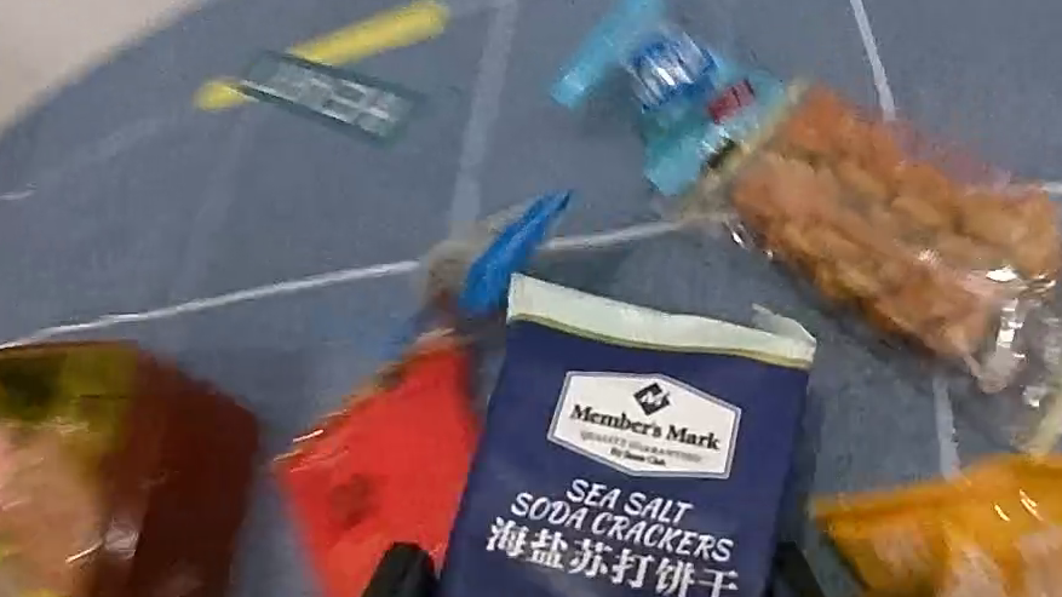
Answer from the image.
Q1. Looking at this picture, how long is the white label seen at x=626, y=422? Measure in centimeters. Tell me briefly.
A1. Roughly 3.0 centimeters at its longest.

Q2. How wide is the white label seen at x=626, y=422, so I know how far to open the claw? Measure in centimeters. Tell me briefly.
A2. Just about 1.7 centimeters.

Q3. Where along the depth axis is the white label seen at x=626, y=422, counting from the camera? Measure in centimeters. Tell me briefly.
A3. The depth is 12.1 centimeters.

